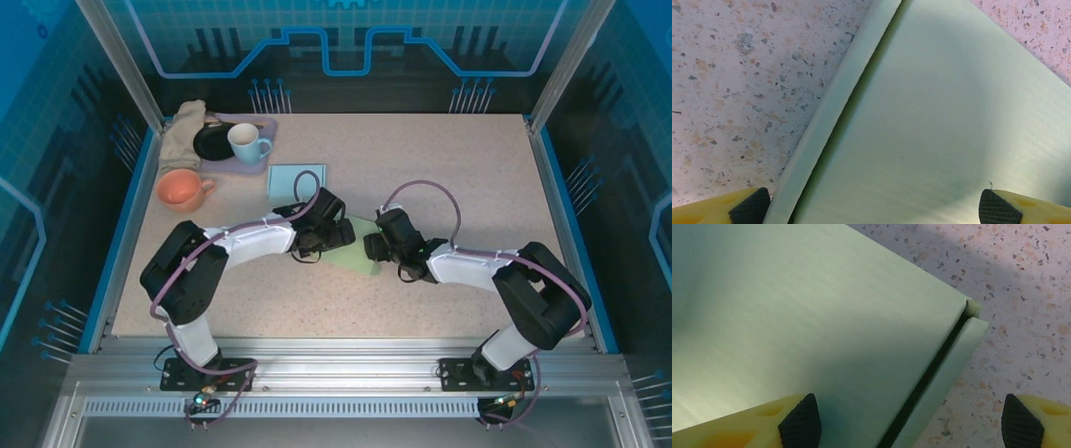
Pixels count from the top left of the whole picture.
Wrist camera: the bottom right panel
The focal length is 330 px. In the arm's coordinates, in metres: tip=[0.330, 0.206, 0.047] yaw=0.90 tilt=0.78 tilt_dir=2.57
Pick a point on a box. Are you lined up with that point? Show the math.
Box: at (786, 296)
Where the gripper would land if it went straight down: (909, 411)
Offset right in the image ≈ -0.039 m
Offset up in the image ≈ 0.035 m
Image right, in the arm's axes = (cos(yaw), sin(yaw)) = (cos(0.90), sin(0.90)) = (0.622, 0.783)
Image up, in the arm's axes = (-sin(yaw), cos(yaw)) = (-0.783, 0.622)
Move = offset right × image right + offset up × image up = -0.039 × (0.622, 0.783) + 0.035 × (-0.783, 0.622) = (-0.052, -0.009) m
Goal = tip + move = (0.330, 0.206) + (-0.052, -0.009) = (0.278, 0.197) m
Length of the move = √((-0.052)² + (-0.009)²) = 0.053 m
Lined up (within 0.02 m)? 0.053 ≥ 0.02, so no
